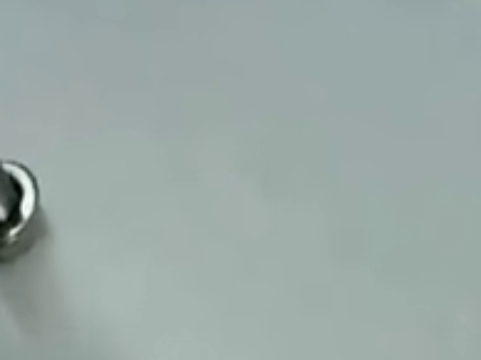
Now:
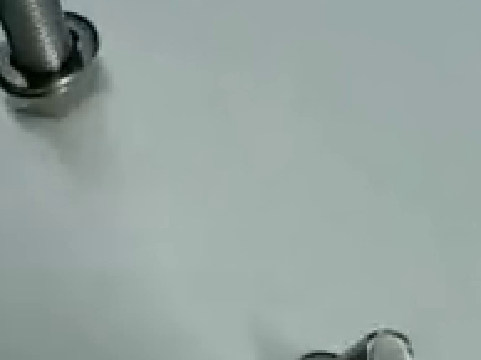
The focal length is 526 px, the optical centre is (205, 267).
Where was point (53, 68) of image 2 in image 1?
[0, 219]
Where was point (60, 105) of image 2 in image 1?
[10, 252]
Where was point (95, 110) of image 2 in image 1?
[43, 255]
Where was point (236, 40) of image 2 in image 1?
[168, 184]
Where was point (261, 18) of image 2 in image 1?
[192, 158]
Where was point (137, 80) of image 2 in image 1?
[77, 225]
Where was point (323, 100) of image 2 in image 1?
[243, 245]
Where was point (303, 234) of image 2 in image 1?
out of view
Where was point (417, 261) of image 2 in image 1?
out of view
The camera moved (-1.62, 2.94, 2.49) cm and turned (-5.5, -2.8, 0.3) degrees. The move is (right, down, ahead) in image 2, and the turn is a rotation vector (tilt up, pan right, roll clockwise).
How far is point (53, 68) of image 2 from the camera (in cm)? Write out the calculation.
Match in image 1: (0, 219)
Lens distortion: too large to triangulate
Depth: about 15.3 cm
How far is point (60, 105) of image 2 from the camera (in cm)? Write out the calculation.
Match in image 1: (10, 252)
Lens distortion: too large to triangulate
Depth: about 16.8 cm
